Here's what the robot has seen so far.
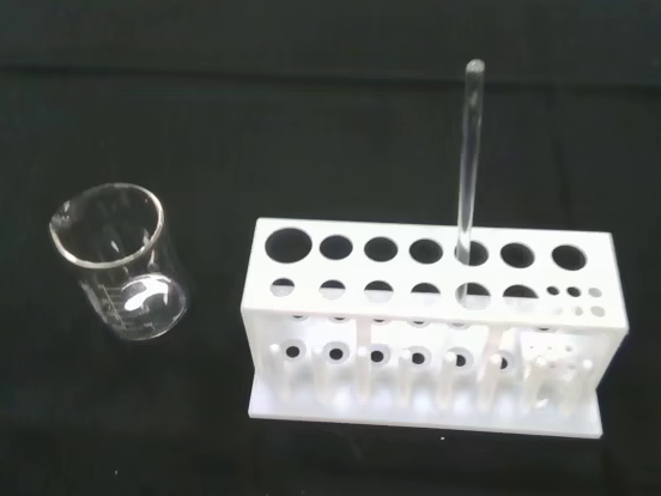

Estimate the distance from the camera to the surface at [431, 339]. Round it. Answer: About 51 cm.
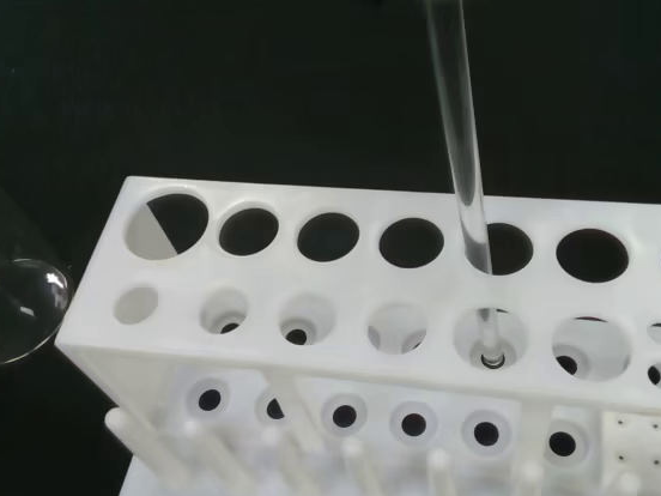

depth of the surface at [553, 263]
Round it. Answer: Maybe 23 cm.
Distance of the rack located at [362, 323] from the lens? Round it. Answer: It's 23 cm away.
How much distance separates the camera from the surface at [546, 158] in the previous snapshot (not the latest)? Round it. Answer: I'd say 63 cm.
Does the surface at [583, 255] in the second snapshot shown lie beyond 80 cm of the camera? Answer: No
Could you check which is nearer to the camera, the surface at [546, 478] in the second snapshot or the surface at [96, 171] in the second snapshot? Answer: The surface at [546, 478] in the second snapshot sits closer.
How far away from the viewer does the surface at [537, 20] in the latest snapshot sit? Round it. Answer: The surface at [537, 20] in the latest snapshot sits about 42 cm away.
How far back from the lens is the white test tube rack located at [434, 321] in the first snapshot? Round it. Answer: The depth is 43 cm.
